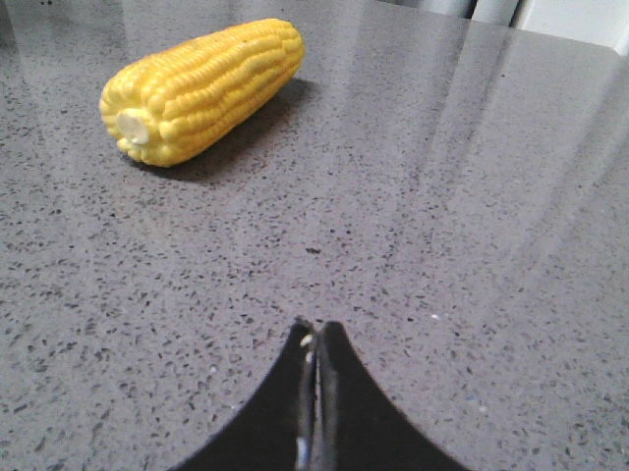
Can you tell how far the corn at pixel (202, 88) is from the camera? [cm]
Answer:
The camera is 22.4 cm from the corn at pixel (202, 88).
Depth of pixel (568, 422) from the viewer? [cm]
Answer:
The camera is 15.9 cm from pixel (568, 422).
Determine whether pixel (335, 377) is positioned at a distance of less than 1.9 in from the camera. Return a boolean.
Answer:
false
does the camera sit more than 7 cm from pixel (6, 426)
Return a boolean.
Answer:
true
